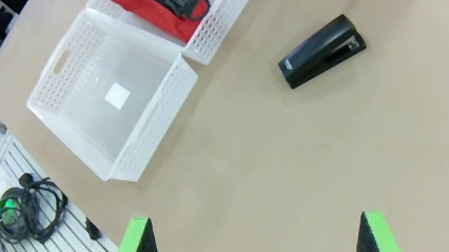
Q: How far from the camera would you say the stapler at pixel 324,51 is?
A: roughly 0.479 m
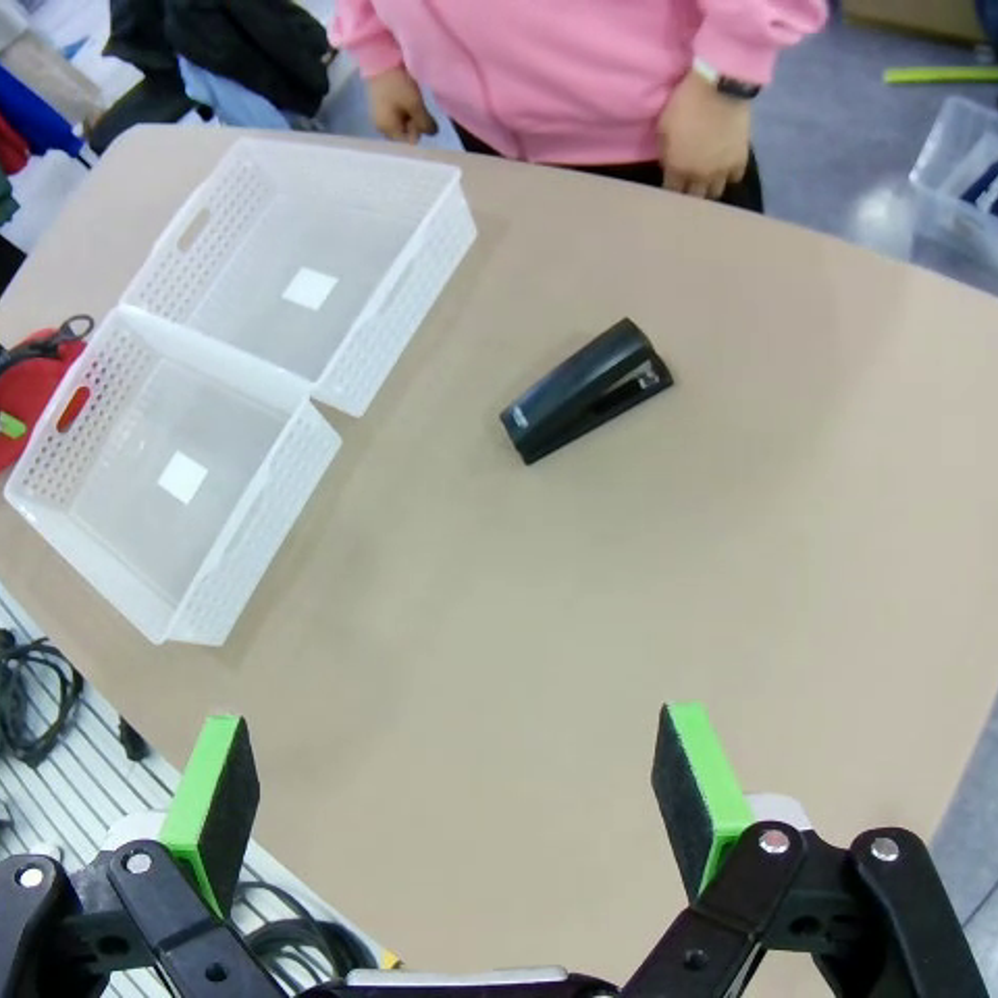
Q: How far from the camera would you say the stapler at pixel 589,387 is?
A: roughly 0.479 m
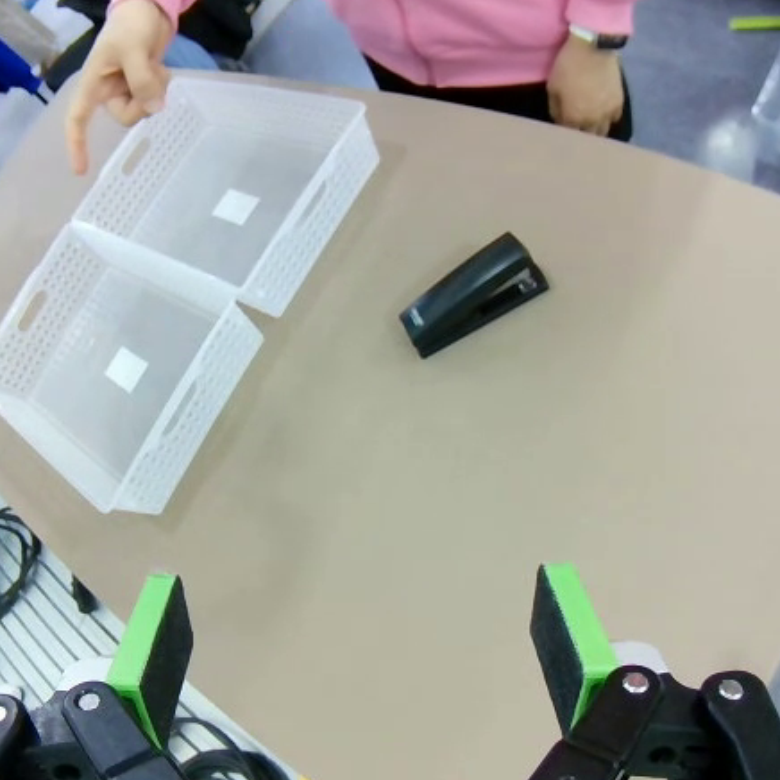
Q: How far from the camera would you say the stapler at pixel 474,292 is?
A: roughly 0.479 m
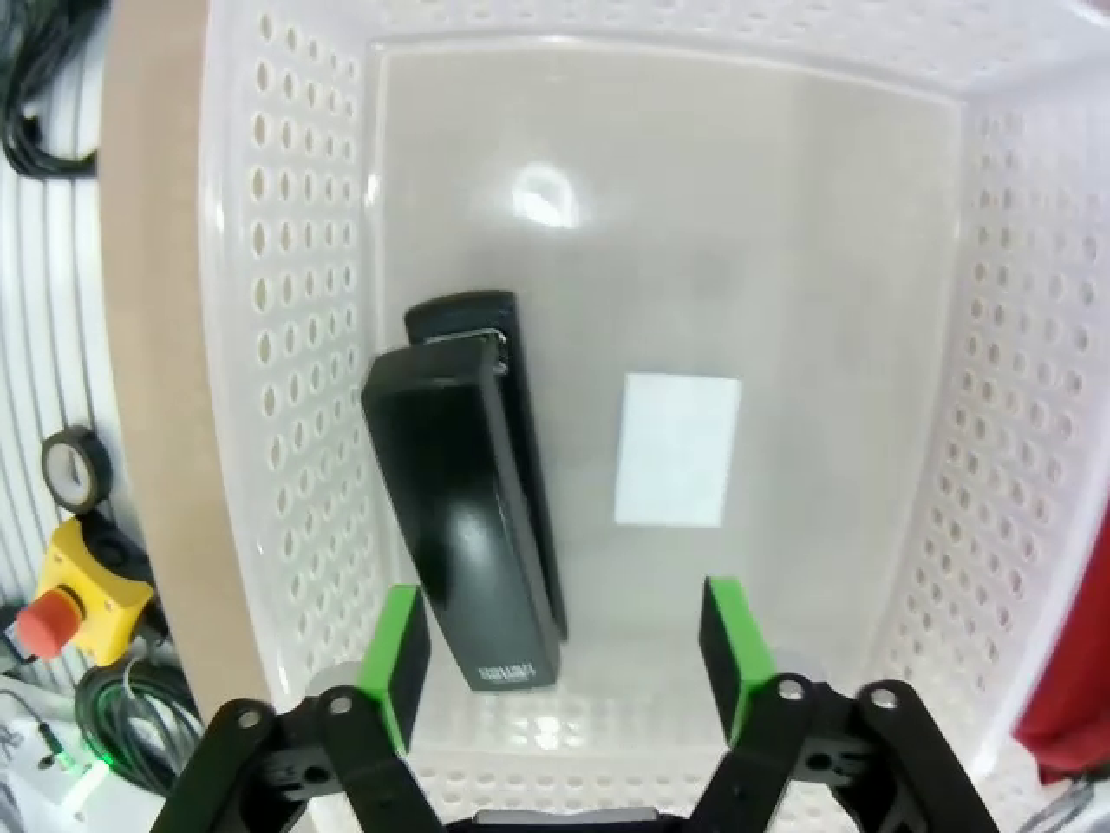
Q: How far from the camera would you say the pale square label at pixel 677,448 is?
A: roughly 0.195 m
